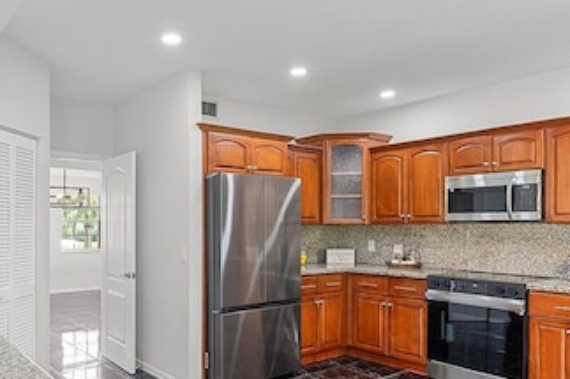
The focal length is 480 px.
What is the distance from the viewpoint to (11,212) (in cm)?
326

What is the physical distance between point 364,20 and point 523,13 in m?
0.97

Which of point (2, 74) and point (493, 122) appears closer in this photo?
point (2, 74)

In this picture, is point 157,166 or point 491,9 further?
point 157,166

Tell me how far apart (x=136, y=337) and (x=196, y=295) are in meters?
1.02

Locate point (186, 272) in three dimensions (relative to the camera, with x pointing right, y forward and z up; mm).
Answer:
(-864, 3968, -715)

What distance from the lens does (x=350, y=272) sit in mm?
5098

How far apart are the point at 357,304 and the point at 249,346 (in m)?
1.47

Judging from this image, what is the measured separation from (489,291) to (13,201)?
3.86 meters

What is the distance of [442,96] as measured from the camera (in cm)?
538

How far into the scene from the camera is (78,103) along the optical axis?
479cm

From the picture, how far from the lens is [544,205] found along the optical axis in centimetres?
437

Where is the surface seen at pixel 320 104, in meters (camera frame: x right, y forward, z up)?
(0.34, 5.64, 0.94)

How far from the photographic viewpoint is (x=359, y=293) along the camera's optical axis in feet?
16.7

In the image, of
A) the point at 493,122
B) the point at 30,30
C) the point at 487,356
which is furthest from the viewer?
the point at 493,122

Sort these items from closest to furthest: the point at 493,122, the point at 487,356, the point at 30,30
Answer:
the point at 30,30 → the point at 487,356 → the point at 493,122

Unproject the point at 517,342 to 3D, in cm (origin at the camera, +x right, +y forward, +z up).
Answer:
(178, 405, -122)

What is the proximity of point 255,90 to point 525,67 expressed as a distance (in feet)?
7.68

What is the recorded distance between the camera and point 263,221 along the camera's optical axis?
4.23 m

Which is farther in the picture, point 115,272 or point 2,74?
point 115,272

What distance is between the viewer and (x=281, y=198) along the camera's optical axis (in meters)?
4.38

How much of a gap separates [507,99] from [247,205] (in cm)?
267

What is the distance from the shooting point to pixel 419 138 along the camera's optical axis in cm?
556
